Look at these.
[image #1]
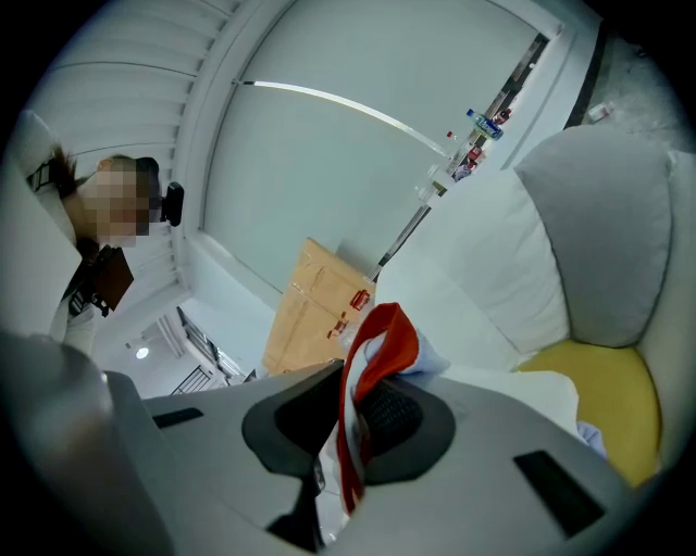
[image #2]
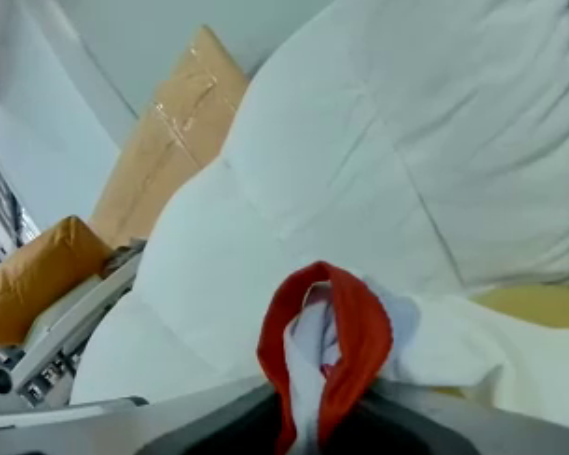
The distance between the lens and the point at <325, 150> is 28.0 centimeters.
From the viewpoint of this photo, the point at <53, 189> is 215.7 centimeters away.
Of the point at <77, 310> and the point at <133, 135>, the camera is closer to the point at <77, 310>.
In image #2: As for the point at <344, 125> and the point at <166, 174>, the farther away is the point at <166, 174>.
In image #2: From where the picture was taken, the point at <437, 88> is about 18.9 centimeters away.
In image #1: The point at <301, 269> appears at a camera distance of 118.5 centimeters.
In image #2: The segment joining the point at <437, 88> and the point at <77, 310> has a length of 63.1 centimeters.
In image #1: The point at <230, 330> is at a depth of 216.0 centimeters.
